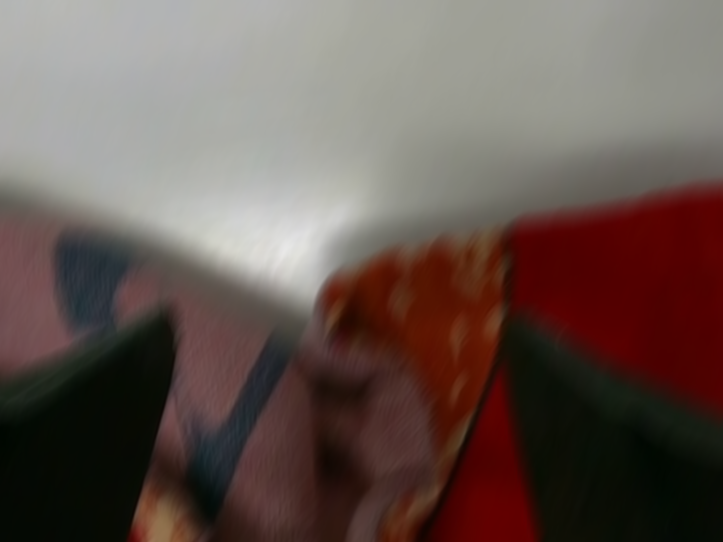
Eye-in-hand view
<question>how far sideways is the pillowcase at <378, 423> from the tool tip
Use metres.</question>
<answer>0.011 m right</answer>
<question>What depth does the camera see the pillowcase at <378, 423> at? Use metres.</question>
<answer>0.187 m</answer>
